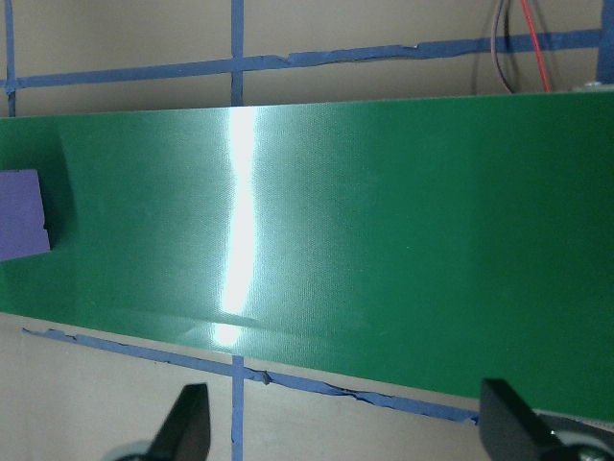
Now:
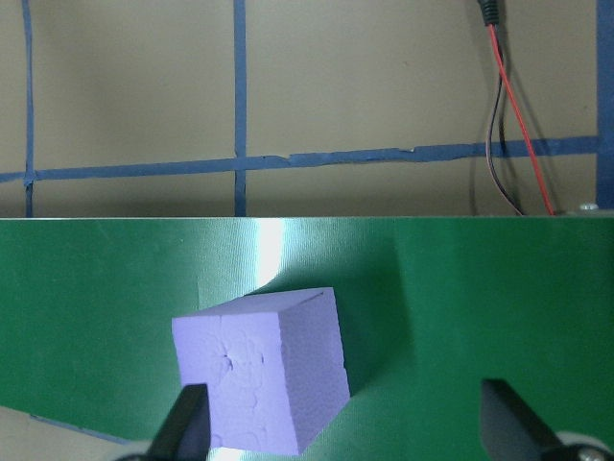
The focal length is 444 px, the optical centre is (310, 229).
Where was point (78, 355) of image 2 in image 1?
[74, 255]
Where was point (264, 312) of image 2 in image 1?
moved
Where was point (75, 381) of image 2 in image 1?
[72, 281]
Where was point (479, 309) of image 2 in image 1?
[480, 188]
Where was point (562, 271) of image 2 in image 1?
[564, 146]
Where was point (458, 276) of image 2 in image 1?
[462, 156]
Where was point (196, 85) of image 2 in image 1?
out of view
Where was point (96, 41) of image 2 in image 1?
out of view
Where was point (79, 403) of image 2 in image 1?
[77, 303]
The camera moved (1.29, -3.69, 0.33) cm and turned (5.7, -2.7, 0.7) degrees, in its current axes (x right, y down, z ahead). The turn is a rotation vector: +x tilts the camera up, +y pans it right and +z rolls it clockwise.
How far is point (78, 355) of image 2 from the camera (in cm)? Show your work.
Match in image 1: (74, 255)
Lens distortion: small
Corrected for the turn = (74, 255) rotated by (-5.7, 2.7, -0.7) degrees = (98, 301)
Shift in y = 301 - 355 = -54 px
Pixels from centre = 301 - 229 = 72 px
Depth = (focal length × move down - pixels from centre × move ahead) / shift = (444 × (-3.69) - 72 × 0.33) / (-54) = (-1638.36 - 23.76) / (-54) = -1662.12 / (-54) = 30.8 cm
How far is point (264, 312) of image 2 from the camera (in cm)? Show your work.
Match in image 1: it moved, so can't triangulate
Estimated depth ≈ 18.4 cm
